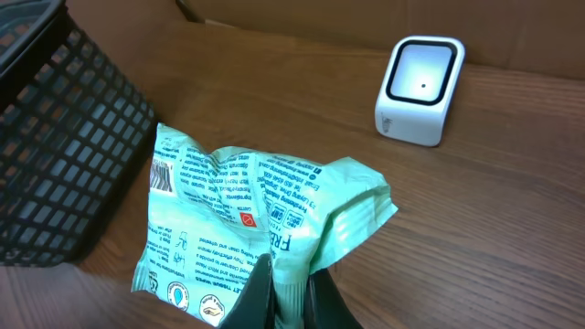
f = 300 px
Query: Which one is closer up, point <467, 243> or point <218, 302>?
Result: Point <218, 302>.
Query: depth of point <476, 219>
Result: 34.9 cm.
Query: Check if point <235, 47> is closer to camera than point <408, 277>.
Result: No.
Query: Give me the range from the camera to point <326, 90>.
Result: 53.3 cm.
Query: Work out how far point <140, 68> is from the camera's viewpoint.
Result: 82.2 cm.
